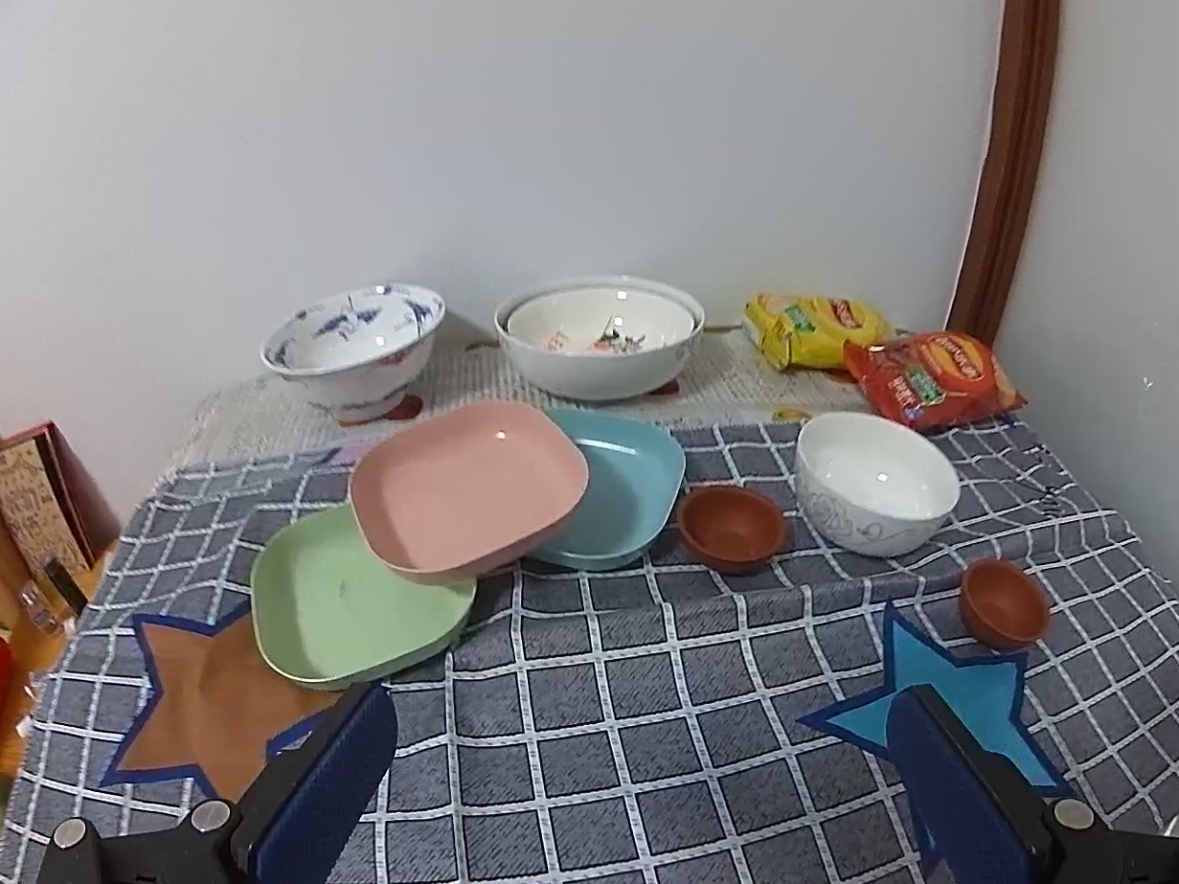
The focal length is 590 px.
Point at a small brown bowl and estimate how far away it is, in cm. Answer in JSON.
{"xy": [730, 527], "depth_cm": 40.4}
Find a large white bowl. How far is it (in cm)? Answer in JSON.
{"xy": [598, 334], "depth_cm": 60.0}
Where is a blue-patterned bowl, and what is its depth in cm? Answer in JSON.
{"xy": [354, 344], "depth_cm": 54.1}
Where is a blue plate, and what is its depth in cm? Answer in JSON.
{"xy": [621, 482], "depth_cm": 43.8}
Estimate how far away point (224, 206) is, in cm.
43.3
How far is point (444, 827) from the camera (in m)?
0.245
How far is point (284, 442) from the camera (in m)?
0.473
